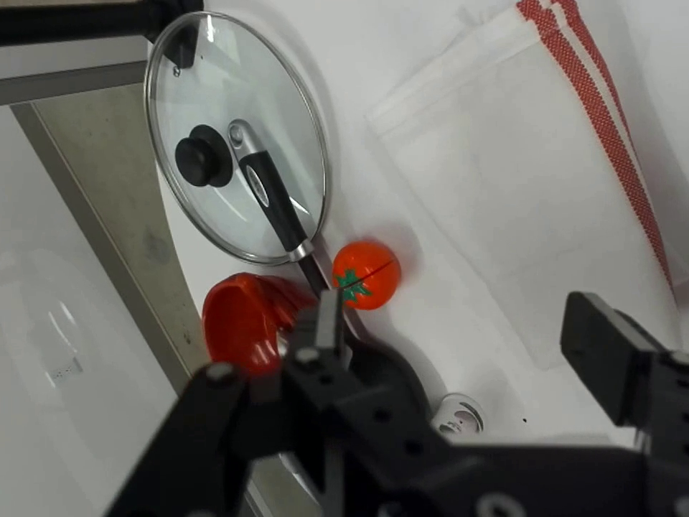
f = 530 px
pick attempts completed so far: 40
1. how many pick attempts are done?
40 pick attempts
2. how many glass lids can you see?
There is one glass lid.
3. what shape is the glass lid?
round, like a disc
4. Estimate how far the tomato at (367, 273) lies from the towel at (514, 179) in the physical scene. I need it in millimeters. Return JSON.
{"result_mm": 143}
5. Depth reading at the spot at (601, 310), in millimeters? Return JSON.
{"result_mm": 146}
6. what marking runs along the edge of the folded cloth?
red stripes
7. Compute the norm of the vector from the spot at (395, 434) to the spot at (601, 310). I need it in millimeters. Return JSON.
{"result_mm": 86}
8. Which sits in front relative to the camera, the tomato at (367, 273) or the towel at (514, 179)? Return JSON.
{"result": "towel"}
